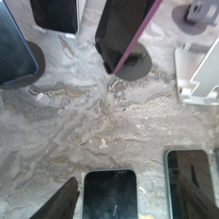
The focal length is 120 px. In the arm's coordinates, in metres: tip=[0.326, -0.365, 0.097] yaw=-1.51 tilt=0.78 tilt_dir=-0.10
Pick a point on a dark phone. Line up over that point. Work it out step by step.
Dark phone: at (110, 195)
Spot straight below the gripper: (116, 171)
Error right in the image ≈ -0.008 m
Error up in the image ≈ -0.027 m
Image right, in the arm's axes = (cos(yaw), sin(yaw)) = (cos(-1.51), sin(-1.51)) = (0.061, -0.998)
Image up, in the arm's axes = (-sin(yaw), cos(yaw)) = (0.998, 0.061)
Move = error right × image right + error up × image up = -0.008 × (0.061, -0.998) + (-0.027) × (0.998, 0.061) = (-0.027, 0.006) m
Goal = tip + move = (0.326, -0.365) + (-0.027, 0.006) = (0.299, -0.359) m
Length of the move = √((-0.027)² + 0.006²) = 0.028 m
Already lined up (within 0.02 m)? 0.028 ≥ 0.02, so no
